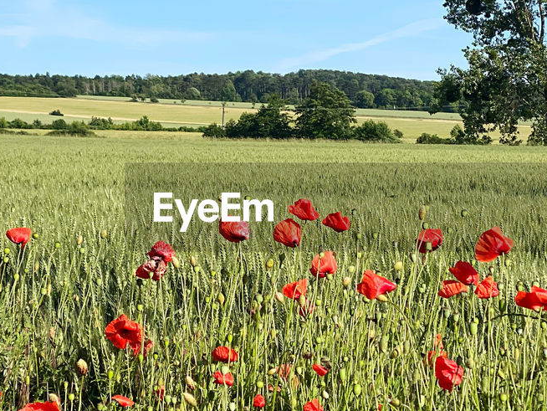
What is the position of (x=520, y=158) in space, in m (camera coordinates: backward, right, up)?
(-18.41, 5.63, 1.07)

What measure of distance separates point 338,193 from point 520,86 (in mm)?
25199

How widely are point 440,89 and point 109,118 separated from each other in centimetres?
3193

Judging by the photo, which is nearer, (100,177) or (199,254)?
(199,254)

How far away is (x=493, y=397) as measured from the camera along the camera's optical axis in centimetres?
186

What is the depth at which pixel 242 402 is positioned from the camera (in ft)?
6.85

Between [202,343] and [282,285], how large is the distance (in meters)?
1.19

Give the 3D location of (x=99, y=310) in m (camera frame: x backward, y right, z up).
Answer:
(-2.92, -0.62, -0.38)

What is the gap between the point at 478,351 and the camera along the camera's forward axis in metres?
2.49

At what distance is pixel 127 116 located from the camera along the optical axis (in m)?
63.4

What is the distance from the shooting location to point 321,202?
7.90 meters

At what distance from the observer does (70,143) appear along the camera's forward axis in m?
27.8

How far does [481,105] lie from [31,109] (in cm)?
4523

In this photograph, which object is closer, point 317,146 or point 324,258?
point 324,258

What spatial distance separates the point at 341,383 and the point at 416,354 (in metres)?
0.22

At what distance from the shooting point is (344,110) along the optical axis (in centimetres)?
5276

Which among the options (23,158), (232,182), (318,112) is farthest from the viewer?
(318,112)

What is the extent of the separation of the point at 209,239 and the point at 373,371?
3.61 metres

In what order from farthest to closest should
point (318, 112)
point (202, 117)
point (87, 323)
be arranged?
point (202, 117)
point (318, 112)
point (87, 323)

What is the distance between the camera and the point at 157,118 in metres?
63.8

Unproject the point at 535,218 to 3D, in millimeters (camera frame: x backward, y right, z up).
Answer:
(-6307, 2048, -105)

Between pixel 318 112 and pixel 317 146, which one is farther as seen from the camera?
pixel 318 112

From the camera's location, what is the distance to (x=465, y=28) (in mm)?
33836
